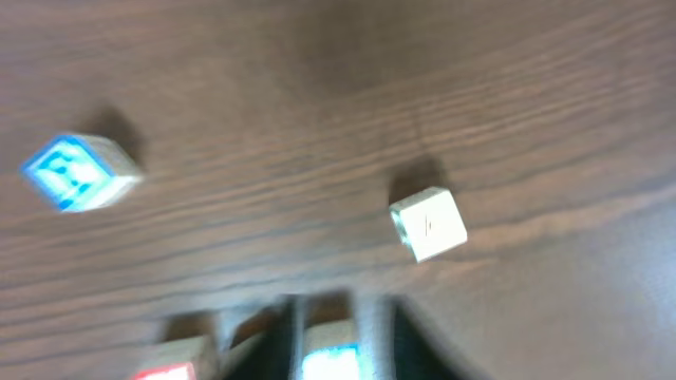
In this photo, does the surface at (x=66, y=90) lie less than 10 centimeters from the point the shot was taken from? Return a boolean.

False

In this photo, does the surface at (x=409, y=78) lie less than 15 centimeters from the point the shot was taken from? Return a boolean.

False

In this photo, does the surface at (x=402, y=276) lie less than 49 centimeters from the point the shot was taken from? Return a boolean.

True

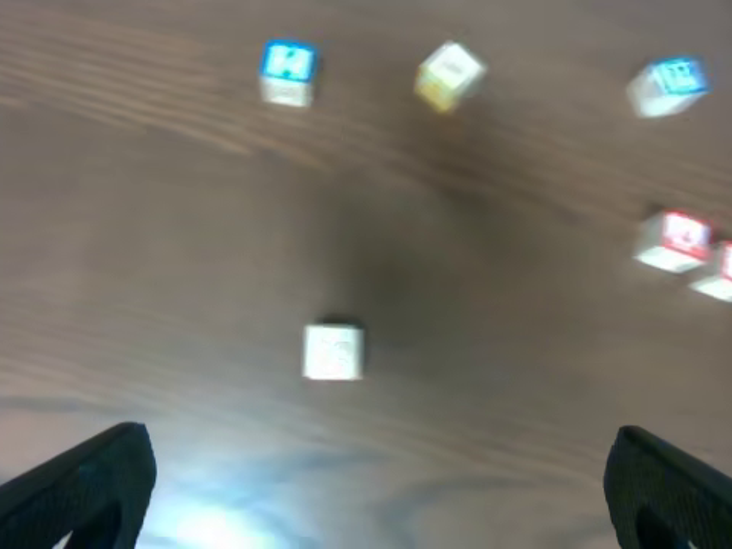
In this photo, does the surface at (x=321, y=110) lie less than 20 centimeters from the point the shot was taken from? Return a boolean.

False

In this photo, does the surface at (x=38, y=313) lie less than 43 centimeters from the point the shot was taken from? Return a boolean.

True

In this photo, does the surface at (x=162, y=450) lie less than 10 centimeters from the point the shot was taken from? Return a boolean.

False

